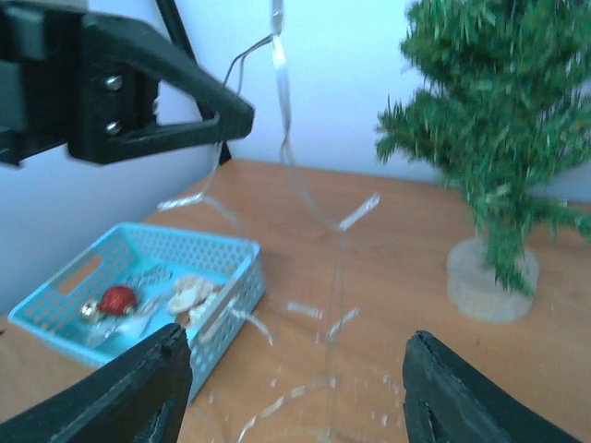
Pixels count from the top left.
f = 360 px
(1) Check whether the red bauble at (120, 300) measures more than 21 mm from side to side. Write 1 for yes and 0 for no.
Solution: 1
(2) Camera distance of the tree at (500, 115) (mm)?
Solution: It's roughly 271 mm from the lens.
(3) How much is the distance from the red bauble at (120, 300) to the tree at (500, 115) (mm)?
Solution: My estimate is 522 mm.
(4) Please tell me the depth of the red bauble at (120, 300) as seen from the camera. [mm]
Solution: 526 mm.
